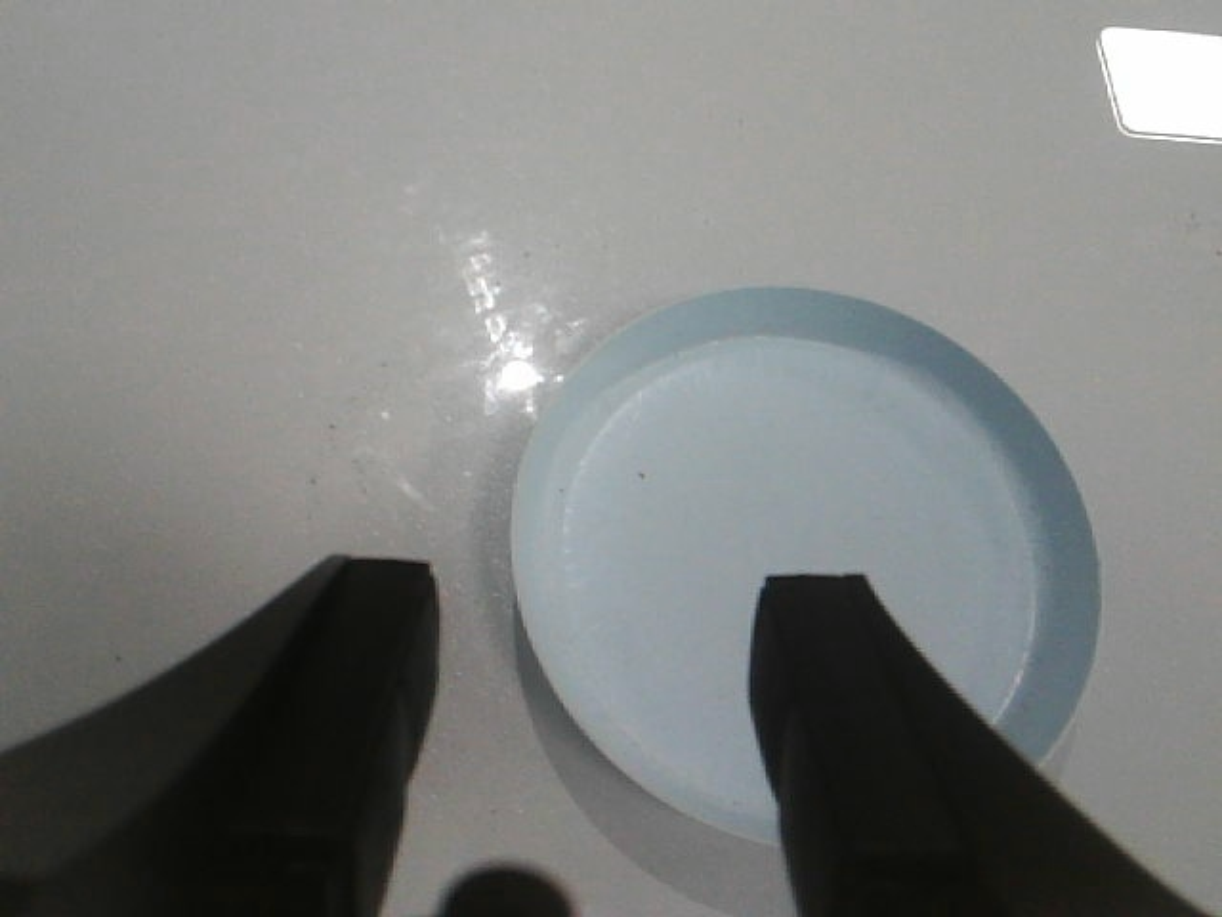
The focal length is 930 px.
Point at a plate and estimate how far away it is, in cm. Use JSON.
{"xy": [753, 434], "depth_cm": 32.8}
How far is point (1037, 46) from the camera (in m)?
0.43
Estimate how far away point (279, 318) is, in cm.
33.8
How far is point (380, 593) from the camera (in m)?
0.11
